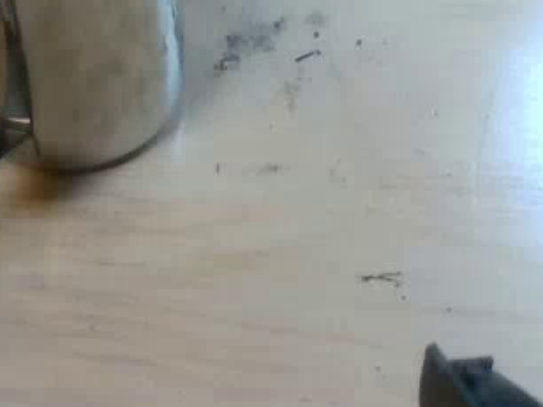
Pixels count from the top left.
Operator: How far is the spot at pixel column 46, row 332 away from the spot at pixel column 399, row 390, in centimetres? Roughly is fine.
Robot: 10 centimetres
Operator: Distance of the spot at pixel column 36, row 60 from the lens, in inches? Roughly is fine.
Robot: 12 inches
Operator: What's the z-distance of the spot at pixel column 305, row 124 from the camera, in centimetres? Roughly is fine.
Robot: 36 centimetres
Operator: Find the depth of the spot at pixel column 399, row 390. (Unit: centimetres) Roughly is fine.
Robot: 30 centimetres
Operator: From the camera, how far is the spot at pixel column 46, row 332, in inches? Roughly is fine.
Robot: 12 inches
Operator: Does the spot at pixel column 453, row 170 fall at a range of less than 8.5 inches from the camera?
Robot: No
